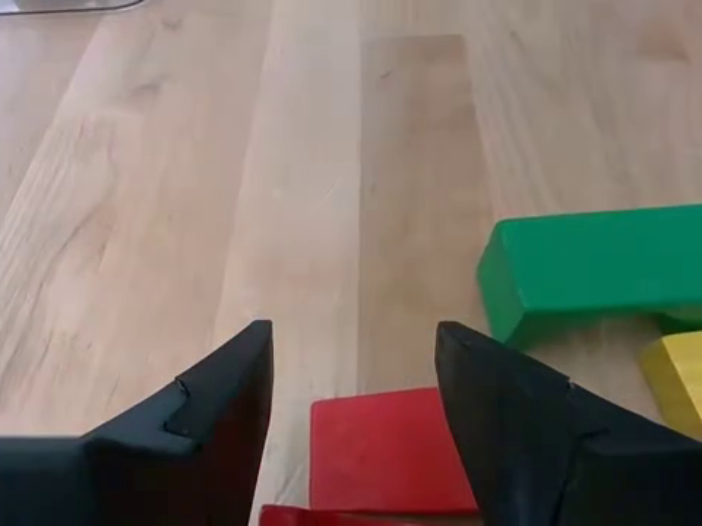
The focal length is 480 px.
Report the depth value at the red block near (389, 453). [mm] About 121 mm.
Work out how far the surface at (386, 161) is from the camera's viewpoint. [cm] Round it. About 19 cm.
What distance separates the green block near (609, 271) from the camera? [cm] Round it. About 13 cm.
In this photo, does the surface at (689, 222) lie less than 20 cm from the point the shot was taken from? Yes.
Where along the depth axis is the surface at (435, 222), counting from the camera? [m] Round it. About 0.17 m.
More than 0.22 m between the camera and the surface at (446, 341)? No.
